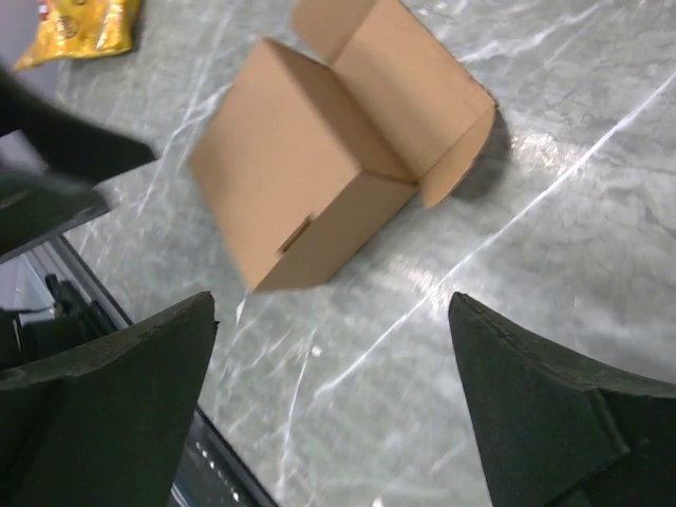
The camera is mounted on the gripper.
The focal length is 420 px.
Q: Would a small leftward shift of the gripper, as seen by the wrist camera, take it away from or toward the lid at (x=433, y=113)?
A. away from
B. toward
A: A
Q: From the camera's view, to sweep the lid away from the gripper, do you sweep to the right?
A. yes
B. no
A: A
